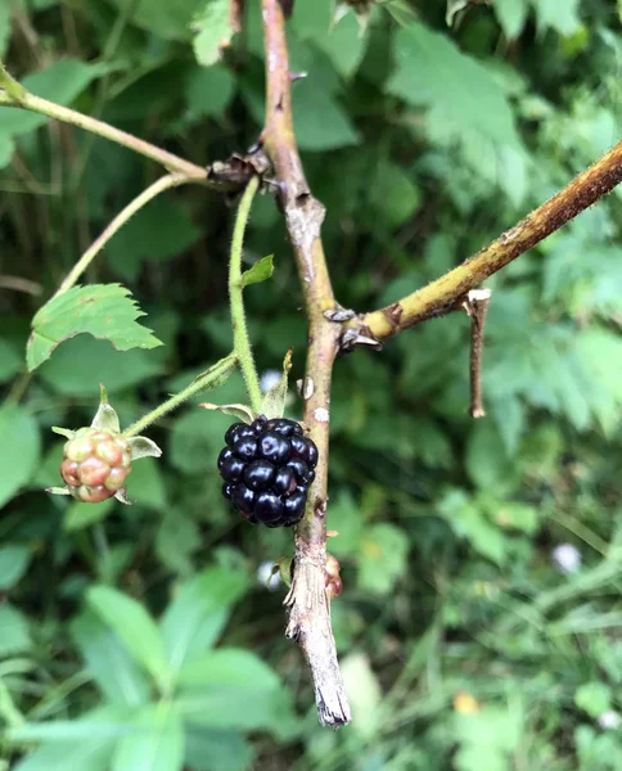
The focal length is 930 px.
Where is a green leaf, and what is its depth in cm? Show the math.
Location: (88, 319)
Edge pixels: (32, 329), (144, 314)
Size in the image = √((144 − 32)² + (329 − 314)²) = 113 px
Actual size ≈ 1.8 cm
Distance from the camera = focal length × actual size / size in the image = 930 × 1.8 / 113 = 14.8 cm
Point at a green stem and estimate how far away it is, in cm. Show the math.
Location: (237, 298)
Edge pixels: (252, 177), (257, 411)
Size in the image = √((257 − 252)² + (411 − 177)²) = 234 px
Actual size ≈ 3.6 cm
Distance from the camera = focal length × actual size / size in the image = 930 × 3.6 / 234 = 14.3 cm
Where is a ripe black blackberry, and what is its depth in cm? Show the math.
Location: (267, 470)
Edge pixels: (261, 415), (275, 526)
Size in the image = √((275 − 261)² + (526 − 415)²) = 112 px
Actual size ≈ 1.5 cm
Distance from the camera = focal length × actual size / size in the image = 930 × 1.5 / 112 = 12.5 cm
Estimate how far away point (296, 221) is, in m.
0.157
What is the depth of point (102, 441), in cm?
13.3
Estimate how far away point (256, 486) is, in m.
0.127
